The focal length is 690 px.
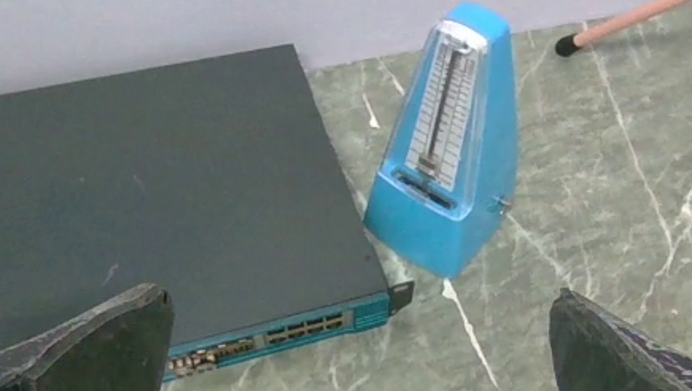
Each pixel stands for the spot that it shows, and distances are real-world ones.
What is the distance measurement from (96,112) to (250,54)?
0.15m

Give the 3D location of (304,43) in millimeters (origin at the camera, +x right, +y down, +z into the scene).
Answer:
(-40, -149, 688)

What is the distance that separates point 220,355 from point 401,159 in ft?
0.63

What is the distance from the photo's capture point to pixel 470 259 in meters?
0.55

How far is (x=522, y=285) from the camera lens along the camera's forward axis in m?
0.54

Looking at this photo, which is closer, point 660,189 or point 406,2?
point 660,189

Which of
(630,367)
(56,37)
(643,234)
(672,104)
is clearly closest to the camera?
(630,367)

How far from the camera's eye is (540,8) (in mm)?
739

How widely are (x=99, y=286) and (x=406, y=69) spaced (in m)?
0.37

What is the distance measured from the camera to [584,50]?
0.73 meters

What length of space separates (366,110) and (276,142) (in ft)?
0.41

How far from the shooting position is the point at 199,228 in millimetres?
523

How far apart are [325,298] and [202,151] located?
0.17m

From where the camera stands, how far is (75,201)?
21.22 inches

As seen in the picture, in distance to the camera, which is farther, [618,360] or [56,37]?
[56,37]

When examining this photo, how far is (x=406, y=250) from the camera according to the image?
551 mm

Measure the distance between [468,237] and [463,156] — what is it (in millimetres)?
76

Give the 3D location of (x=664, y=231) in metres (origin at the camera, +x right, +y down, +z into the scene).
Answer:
(0.273, 0.031, 0.572)

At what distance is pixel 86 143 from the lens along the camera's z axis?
0.58 metres

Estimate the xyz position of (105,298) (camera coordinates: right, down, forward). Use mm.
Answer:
(-166, 72, 484)

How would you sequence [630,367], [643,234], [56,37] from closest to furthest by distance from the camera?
1. [630,367]
2. [643,234]
3. [56,37]

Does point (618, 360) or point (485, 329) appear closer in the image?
point (618, 360)

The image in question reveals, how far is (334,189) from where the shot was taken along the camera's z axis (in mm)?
545
